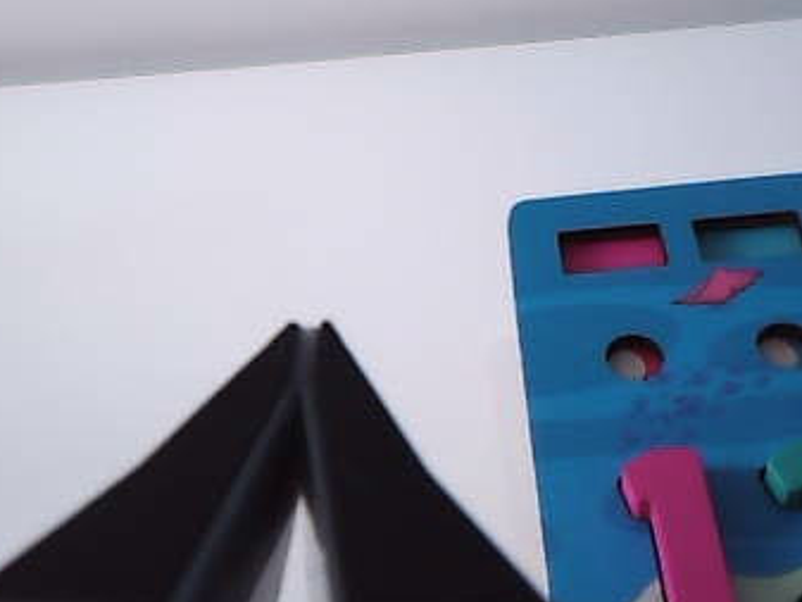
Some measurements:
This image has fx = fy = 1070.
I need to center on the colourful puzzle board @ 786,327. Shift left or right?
That's right.
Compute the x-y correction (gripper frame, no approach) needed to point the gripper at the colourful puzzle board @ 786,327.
Shift 9.8 centimetres to the right and 5.8 centimetres down.
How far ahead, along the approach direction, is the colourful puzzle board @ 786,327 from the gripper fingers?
That'd be 9.7 centimetres.
